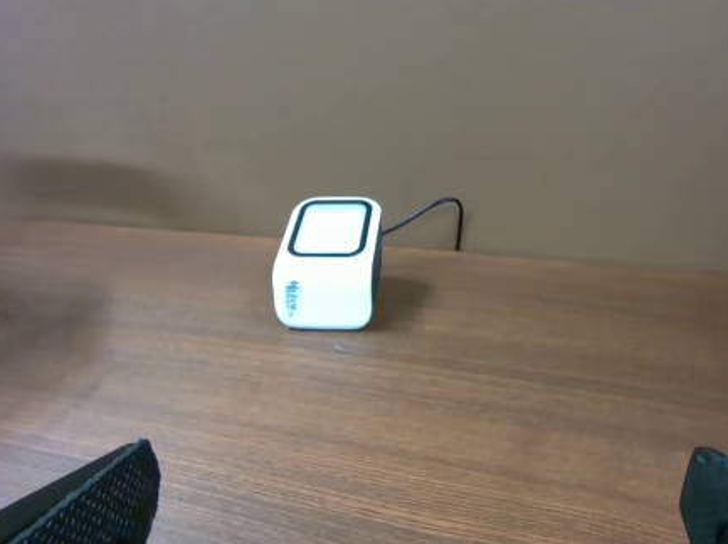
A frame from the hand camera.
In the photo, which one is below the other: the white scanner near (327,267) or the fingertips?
the fingertips

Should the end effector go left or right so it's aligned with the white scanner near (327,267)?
left

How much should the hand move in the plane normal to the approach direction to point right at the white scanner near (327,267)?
left by 8.4 cm, down by 12.4 cm

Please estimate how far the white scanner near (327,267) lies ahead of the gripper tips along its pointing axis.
36.4 cm

